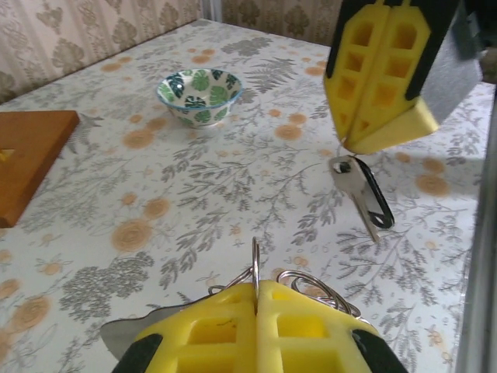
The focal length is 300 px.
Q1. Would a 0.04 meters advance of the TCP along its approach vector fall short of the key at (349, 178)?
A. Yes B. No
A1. A

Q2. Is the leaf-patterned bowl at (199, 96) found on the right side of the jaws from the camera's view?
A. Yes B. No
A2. B

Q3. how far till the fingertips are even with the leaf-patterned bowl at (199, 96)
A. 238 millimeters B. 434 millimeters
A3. B

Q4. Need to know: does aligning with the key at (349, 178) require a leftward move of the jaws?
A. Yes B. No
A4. B

